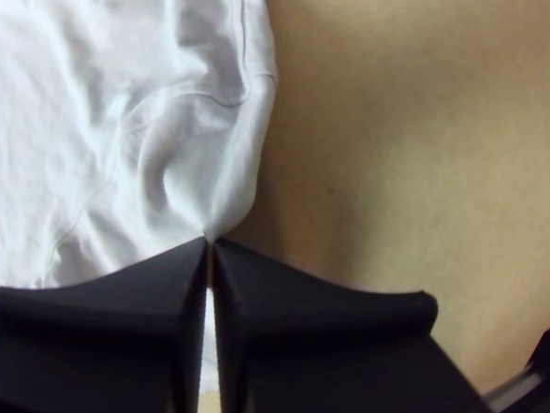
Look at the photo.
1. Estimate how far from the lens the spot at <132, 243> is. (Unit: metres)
0.169 m
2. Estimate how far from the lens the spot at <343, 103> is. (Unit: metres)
0.161 m
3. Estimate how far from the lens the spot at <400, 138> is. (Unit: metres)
0.162 m
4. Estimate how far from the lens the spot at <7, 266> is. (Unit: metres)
0.197 m
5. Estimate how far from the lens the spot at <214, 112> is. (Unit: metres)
0.153 m
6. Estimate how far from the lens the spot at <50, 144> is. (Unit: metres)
0.177 m
